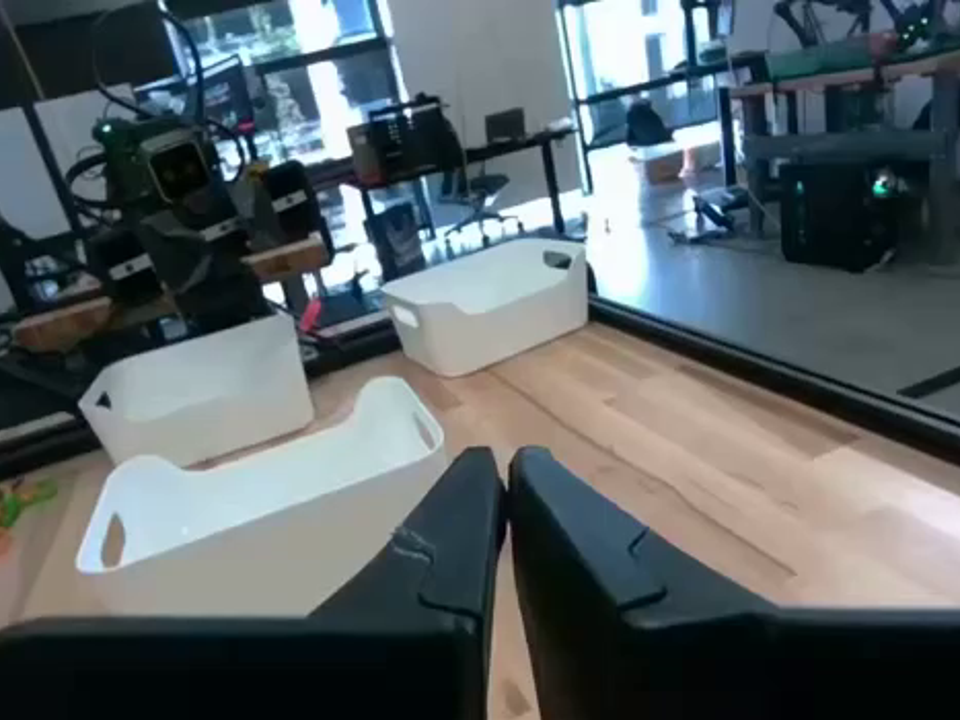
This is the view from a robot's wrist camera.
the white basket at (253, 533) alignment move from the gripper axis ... Left: 10.8 centimetres / down: 13.6 centimetres
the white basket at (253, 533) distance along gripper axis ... 18.4 centimetres
